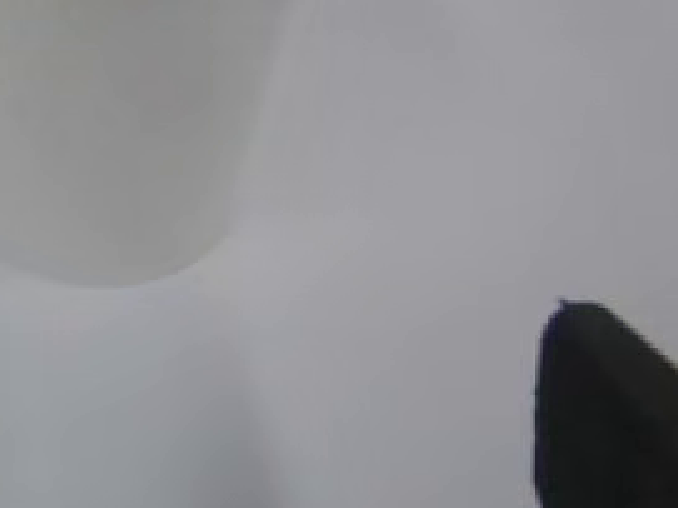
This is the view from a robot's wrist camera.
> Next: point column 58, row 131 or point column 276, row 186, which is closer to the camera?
Point column 58, row 131
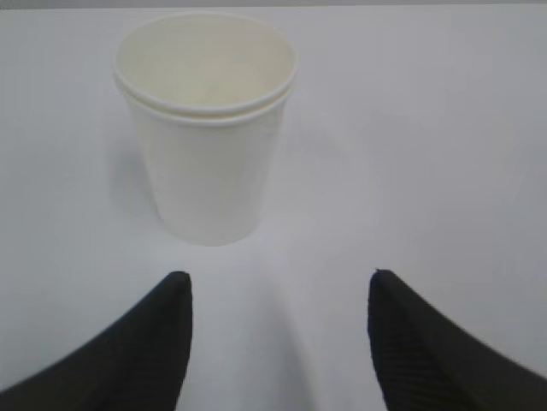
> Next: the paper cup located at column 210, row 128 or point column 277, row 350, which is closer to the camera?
The paper cup located at column 210, row 128
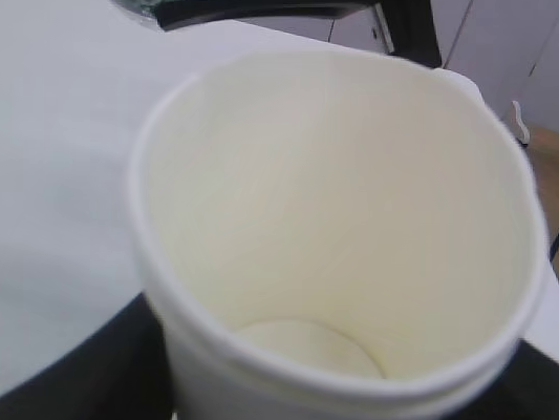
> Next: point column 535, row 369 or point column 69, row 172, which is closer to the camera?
Point column 535, row 369
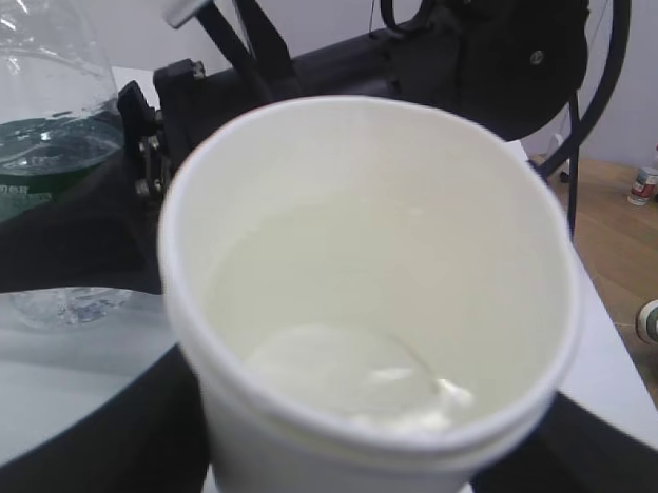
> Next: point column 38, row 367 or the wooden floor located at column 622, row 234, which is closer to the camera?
Point column 38, row 367
